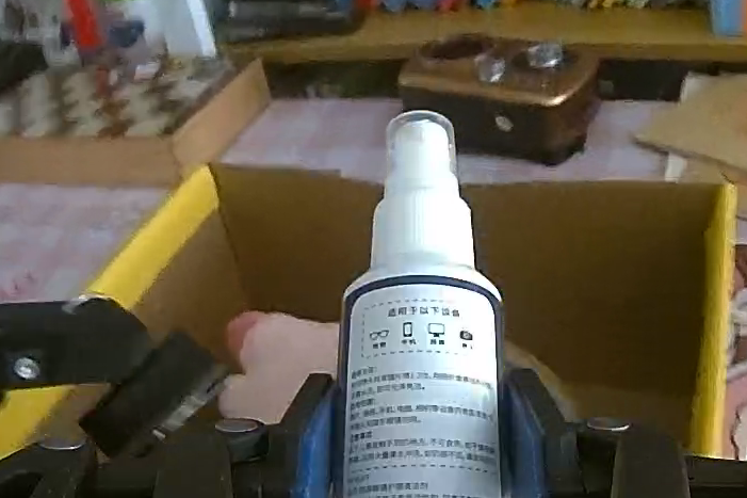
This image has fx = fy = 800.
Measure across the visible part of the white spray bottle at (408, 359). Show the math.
Real size ≈ 2.7 cm
Edge pixels: (339, 359), (501, 359)
Apparent size = 501 - 339 = 162 px
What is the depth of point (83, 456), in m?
0.082
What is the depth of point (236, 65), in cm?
65.8
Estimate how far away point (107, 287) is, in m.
0.300
